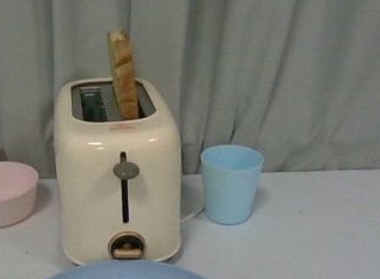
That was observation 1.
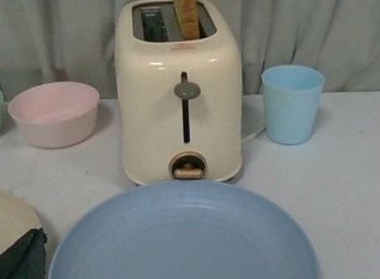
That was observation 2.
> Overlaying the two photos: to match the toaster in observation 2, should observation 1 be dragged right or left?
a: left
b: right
b
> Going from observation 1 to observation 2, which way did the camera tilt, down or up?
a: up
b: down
b
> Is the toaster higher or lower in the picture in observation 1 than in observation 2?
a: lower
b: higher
a
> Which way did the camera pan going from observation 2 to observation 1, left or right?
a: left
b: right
b
